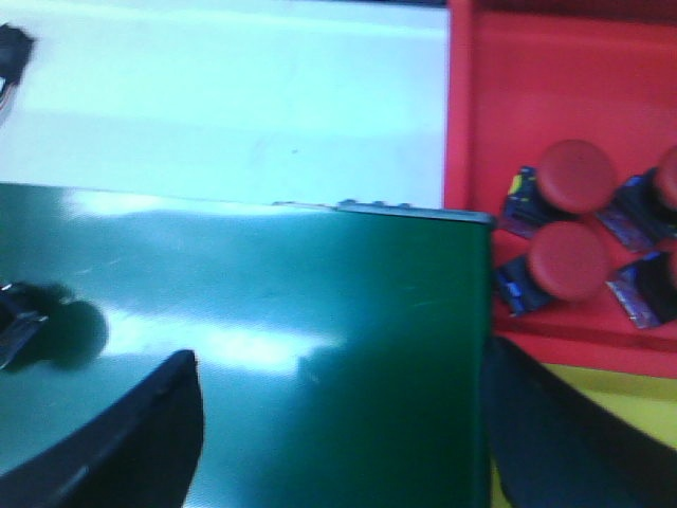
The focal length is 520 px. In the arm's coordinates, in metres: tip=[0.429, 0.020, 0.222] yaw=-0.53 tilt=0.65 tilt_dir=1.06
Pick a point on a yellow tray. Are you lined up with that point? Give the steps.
Yellow tray: at (624, 386)
Where the gripper would land if lowered straight down: (353, 392)
Gap right in the picture ≈ 0.150 m
Gap up in the picture ≈ 0.000 m
Picture right, in the arm's axes = (cos(yaw), sin(yaw)) = (cos(-0.53), sin(-0.53)) = (0.863, -0.506)
Picture up, in the arm's axes = (-sin(yaw), cos(yaw)) = (0.506, 0.863)
Move = gap right · picture right + gap up · picture up = 0.150 · (0.863, -0.506) + 0.000 · (0.506, 0.863) = (0.129, -0.076) m
Target = tip + move = (0.429, 0.020) + (0.129, -0.076) = (0.558, -0.056) m
Length of the move = √(0.129² + (-0.076)²) = 0.150 m
Lined up (within 0.02 m)? 0.150 ≥ 0.02, so no
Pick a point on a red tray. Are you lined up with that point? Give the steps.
Red tray: at (476, 106)
Where the gripper would land if lowered straight down: (353, 392)
Gap right in the picture ≈ 0.087 m
Gap up in the picture ≈ 0.180 m
Picture right, in the arm's axes = (cos(yaw), sin(yaw)) = (cos(-0.53), sin(-0.53)) = (0.863, -0.506)
Picture up, in the arm's axes = (-sin(yaw), cos(yaw)) = (0.506, 0.863)
Move = gap right · picture right + gap up · picture up = 0.087 · (0.863, -0.506) + 0.180 · (0.506, 0.863) = (0.166, 0.111) m
Target = tip + move = (0.429, 0.020) + (0.166, 0.111) = (0.595, 0.131) m
Length of the move = √(0.166² + 0.111²) = 0.200 m
Lined up (within 0.02 m)? 0.200 ≥ 0.02, so no
